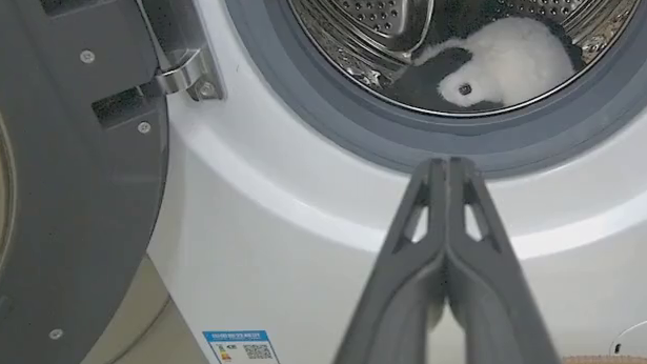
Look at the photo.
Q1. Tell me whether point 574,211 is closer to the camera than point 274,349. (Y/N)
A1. Y

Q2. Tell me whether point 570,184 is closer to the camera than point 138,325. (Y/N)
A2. Y

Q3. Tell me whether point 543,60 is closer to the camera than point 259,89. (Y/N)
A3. N

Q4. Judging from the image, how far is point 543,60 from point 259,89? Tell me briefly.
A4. ~12.6 inches

